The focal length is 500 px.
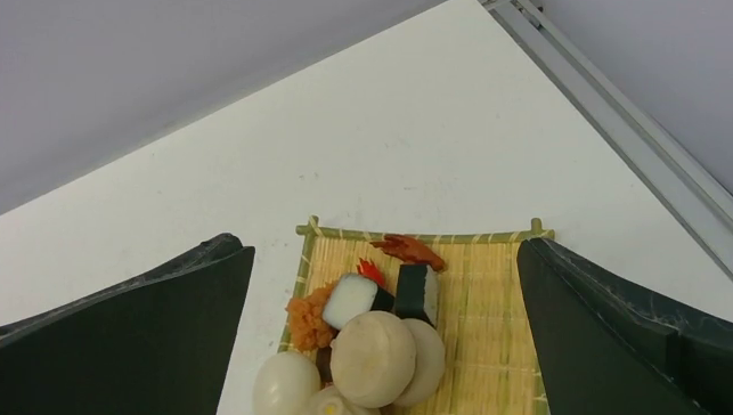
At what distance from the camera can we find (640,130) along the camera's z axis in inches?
17.43

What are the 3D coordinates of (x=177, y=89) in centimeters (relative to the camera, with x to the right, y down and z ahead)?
(-23.9, -15.0, 63.1)

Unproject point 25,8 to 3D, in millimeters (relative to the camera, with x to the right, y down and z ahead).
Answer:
(-345, -202, 505)

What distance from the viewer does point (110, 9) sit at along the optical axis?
53.0 centimetres

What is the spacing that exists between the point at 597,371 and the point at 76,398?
0.088 metres

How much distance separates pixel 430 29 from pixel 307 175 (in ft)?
0.786

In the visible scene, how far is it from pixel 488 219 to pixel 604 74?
24.2 centimetres

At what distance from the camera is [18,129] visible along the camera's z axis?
1.994ft

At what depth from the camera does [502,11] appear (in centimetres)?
58.2

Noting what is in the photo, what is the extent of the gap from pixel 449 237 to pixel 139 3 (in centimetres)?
41.7

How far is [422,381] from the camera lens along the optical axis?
32.2 cm

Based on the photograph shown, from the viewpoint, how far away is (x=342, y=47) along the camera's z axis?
2.079ft

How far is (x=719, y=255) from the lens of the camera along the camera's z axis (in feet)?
1.186

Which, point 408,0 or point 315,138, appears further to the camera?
point 408,0

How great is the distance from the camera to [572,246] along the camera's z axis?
1.283 feet

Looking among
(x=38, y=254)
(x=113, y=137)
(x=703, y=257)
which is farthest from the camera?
(x=113, y=137)

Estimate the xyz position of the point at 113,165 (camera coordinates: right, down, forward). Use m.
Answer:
(-0.320, -0.053, 0.640)

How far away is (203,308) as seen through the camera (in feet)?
0.385

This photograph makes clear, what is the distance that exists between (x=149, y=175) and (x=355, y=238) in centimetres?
30.7

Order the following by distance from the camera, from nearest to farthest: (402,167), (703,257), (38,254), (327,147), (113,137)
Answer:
(703,257) → (402,167) → (327,147) → (38,254) → (113,137)

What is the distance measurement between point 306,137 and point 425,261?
0.749 feet

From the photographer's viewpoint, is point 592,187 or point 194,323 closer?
point 194,323
